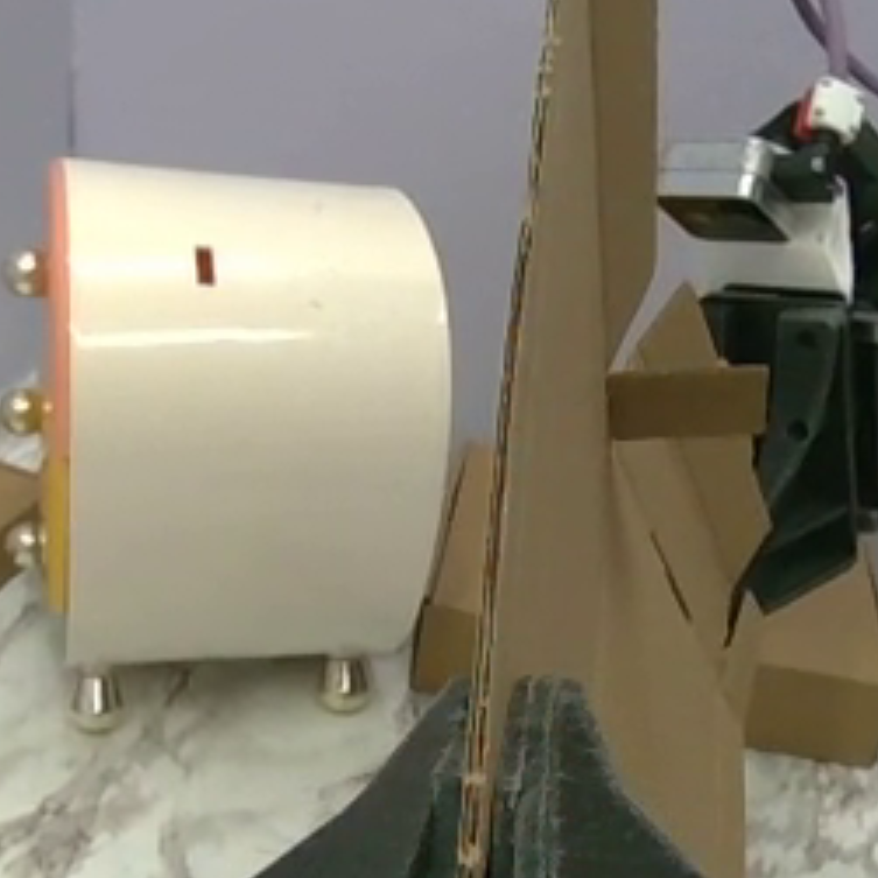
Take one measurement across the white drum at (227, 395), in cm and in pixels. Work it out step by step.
Real size ≈ 22.6 cm
Edge pixels: (227, 176), (227, 655)
Size in the image = 655 - 176 = 479 px
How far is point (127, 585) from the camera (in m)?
0.605
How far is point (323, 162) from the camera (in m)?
0.912
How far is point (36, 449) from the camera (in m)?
0.893
